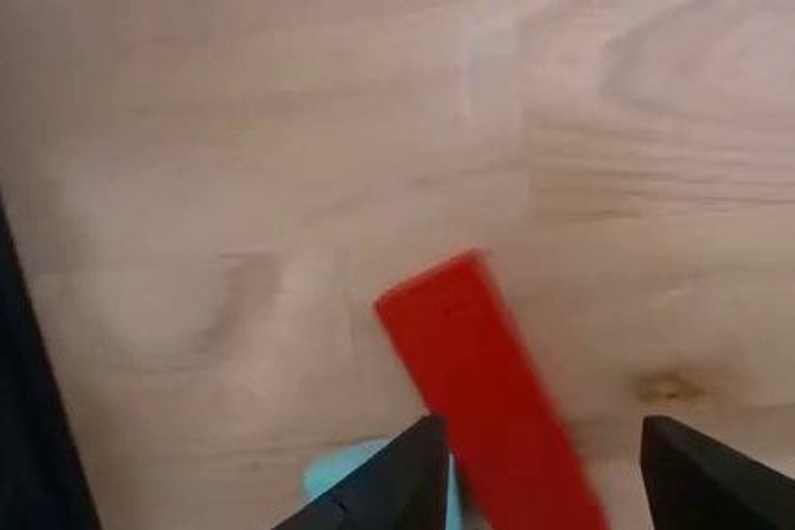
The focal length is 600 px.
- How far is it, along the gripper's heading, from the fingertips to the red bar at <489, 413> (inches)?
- Moving straight along its axis, the tool tip reaches the level of the red bar at <489, 413> after 1.0 in.
